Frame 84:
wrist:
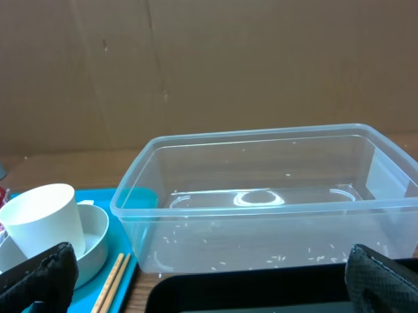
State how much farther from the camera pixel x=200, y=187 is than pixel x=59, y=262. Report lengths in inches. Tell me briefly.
Around 14.6 inches, I think.
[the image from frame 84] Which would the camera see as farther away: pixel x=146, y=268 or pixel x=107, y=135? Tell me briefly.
Pixel x=107, y=135, by depth.
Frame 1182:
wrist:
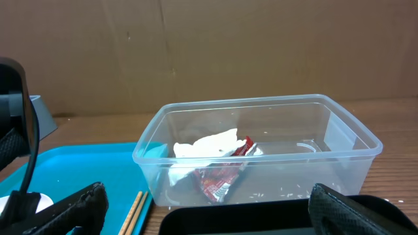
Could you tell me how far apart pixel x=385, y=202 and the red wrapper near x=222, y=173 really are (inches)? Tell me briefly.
Estimated: 7.6 inches.
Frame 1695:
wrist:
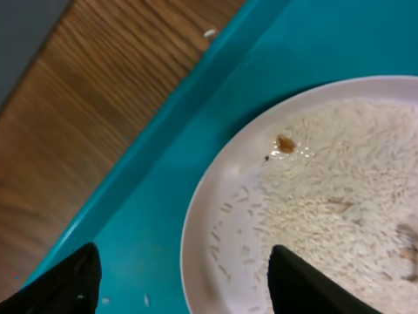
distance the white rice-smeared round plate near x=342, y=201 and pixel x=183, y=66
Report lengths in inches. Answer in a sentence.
I get 4.5 inches.
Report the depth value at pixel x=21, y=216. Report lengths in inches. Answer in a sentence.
It's 7.4 inches away.
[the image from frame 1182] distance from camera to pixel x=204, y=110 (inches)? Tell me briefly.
Looks like 16.5 inches.
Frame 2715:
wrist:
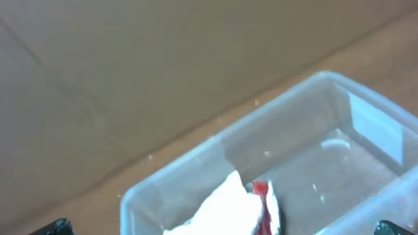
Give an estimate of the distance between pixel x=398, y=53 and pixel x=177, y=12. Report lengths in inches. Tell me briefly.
About 14.6 inches.
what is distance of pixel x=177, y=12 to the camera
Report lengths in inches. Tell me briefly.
Close to 19.0 inches.
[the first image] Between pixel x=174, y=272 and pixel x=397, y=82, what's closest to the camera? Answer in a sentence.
The nearer one is pixel x=174, y=272.
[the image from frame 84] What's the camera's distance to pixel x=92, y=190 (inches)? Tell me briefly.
Roughly 18.7 inches.
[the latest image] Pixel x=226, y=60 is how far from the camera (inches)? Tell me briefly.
21.4 inches.
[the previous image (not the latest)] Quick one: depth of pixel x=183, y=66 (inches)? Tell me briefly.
Somewhere near 6.5 inches.
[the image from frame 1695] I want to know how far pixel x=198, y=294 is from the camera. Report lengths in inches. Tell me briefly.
Estimated at 6.7 inches.
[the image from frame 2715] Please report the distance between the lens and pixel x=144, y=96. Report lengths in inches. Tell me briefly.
21.6 inches from the camera.
